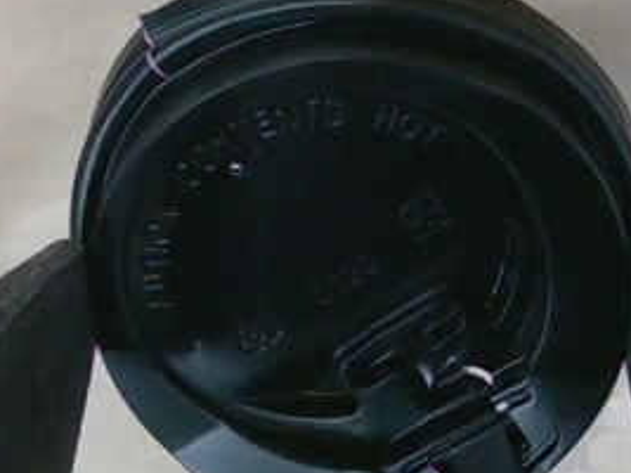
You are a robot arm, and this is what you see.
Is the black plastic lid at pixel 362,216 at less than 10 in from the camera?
yes
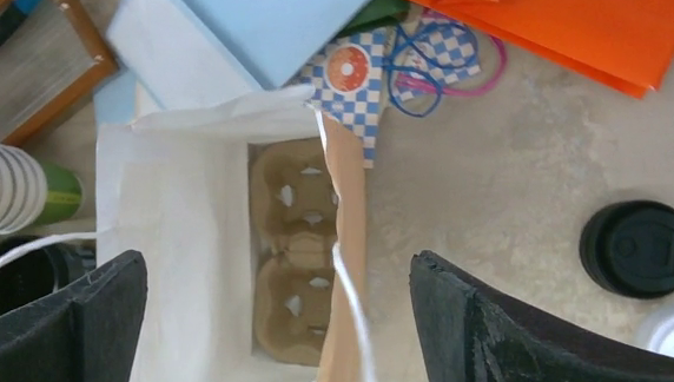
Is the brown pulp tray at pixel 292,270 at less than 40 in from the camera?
yes
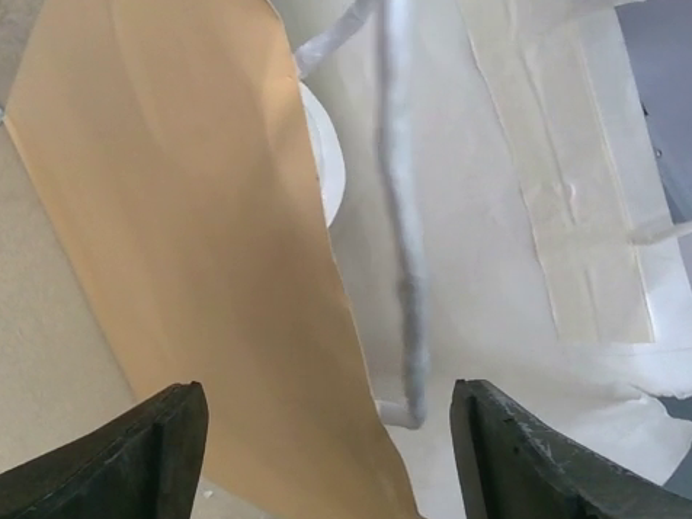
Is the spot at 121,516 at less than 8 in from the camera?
yes
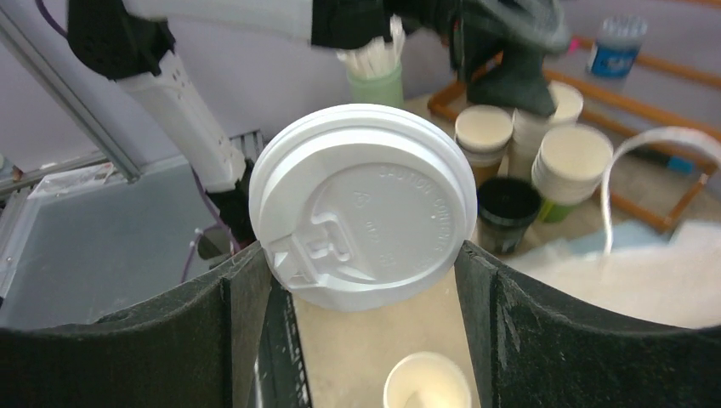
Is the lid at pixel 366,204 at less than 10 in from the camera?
yes
